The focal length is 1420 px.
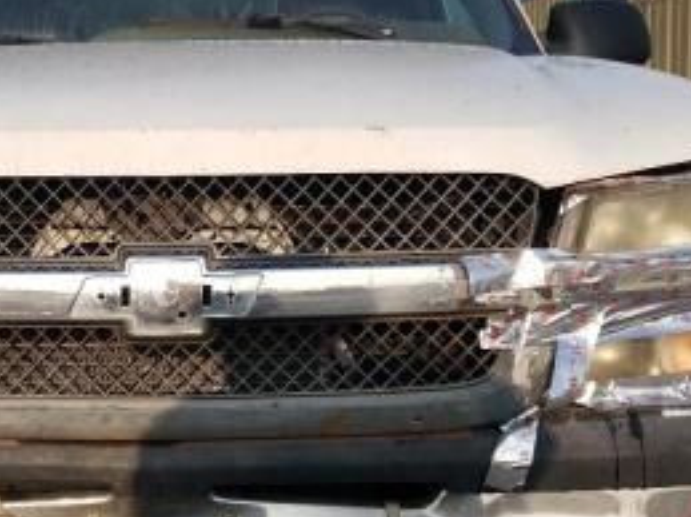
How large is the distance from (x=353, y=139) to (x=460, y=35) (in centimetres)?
127

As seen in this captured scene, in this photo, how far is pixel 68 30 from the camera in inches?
133

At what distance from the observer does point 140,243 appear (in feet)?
7.29

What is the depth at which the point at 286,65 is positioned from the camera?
2.72m

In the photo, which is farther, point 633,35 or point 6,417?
point 633,35

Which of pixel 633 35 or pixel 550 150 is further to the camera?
pixel 633 35

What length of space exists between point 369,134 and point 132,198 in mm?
390

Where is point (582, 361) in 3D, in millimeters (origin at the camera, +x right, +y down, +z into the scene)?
(372, 164, 2321)

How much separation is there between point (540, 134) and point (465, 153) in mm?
139

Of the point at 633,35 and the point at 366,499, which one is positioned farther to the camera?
the point at 633,35

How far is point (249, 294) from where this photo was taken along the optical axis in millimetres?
2189

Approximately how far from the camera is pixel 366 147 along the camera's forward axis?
2.27 metres

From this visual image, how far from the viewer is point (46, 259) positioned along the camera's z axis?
220 centimetres

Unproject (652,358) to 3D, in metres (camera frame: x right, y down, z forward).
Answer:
(0.49, 0.16, 2.37)

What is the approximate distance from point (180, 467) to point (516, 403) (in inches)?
21.1

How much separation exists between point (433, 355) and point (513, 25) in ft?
4.82

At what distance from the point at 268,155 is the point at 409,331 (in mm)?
371

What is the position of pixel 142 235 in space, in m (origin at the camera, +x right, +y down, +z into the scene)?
(-0.32, -0.04, 2.26)

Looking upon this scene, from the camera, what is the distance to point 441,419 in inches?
88.2

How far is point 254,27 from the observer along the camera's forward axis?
341 centimetres

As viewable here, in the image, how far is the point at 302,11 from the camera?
11.5 feet
